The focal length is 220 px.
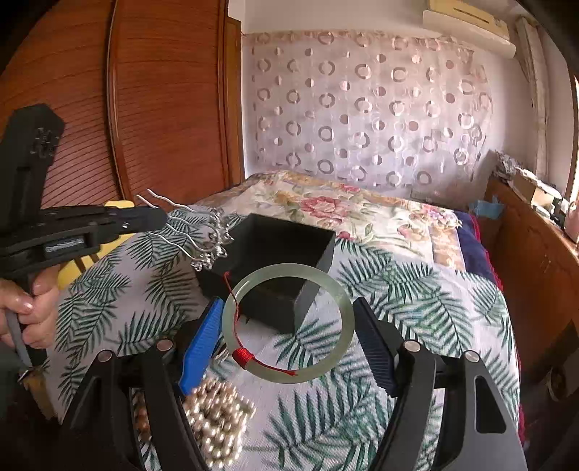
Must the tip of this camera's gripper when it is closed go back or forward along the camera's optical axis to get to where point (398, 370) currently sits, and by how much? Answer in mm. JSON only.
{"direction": "back", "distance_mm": 65}

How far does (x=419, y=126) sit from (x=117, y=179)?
6.856ft

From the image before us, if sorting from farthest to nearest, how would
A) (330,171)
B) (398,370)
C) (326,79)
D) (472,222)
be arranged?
(330,171), (326,79), (472,222), (398,370)

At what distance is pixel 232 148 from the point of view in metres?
1.319

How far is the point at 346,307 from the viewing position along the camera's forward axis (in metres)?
0.114

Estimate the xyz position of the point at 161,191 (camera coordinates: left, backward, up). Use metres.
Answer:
(0.617, -0.941, 0.259)

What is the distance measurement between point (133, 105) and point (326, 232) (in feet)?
3.160

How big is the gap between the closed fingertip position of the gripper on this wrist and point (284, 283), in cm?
12.7

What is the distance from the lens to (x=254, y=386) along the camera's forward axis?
171 mm

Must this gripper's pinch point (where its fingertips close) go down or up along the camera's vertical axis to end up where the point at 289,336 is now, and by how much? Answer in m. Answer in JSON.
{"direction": "down", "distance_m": 0.058}

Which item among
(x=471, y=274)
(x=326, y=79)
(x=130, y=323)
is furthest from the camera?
(x=326, y=79)

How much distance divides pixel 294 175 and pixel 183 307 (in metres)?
1.304

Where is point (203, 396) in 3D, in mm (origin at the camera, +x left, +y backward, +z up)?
(70, -143, -125)

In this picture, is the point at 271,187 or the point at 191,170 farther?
the point at 271,187

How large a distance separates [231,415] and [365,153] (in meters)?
2.041

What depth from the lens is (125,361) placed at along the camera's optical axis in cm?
6.1

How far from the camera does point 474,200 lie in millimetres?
1485

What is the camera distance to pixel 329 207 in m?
1.117

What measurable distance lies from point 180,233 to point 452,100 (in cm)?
209.6

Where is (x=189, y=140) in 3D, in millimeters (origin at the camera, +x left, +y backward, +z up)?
(523, -1005, 546)

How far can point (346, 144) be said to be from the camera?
1817mm

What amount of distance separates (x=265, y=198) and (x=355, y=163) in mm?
1133

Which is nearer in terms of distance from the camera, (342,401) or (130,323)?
(342,401)

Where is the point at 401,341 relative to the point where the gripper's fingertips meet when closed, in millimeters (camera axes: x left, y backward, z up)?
(-44, 54, -3)

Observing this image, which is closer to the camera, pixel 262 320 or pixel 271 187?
pixel 262 320

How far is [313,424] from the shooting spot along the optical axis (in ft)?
0.457

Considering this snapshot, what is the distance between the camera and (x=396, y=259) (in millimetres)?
313
